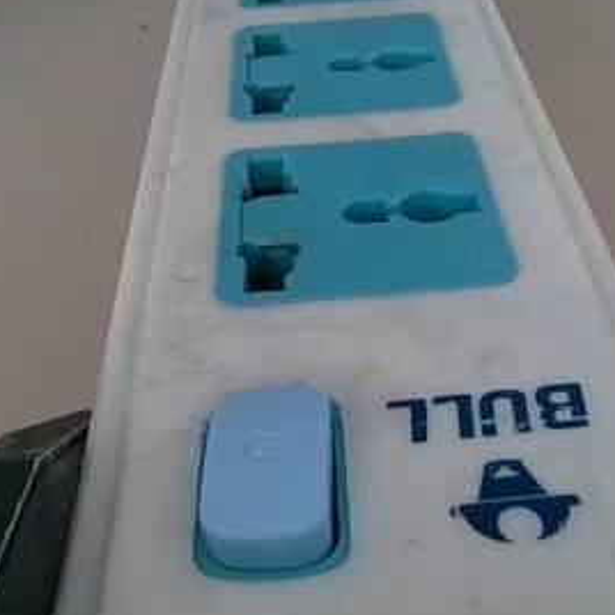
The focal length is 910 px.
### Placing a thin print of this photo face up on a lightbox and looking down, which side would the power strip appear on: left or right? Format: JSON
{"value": "right"}

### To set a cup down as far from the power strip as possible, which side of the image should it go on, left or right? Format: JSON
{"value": "left"}

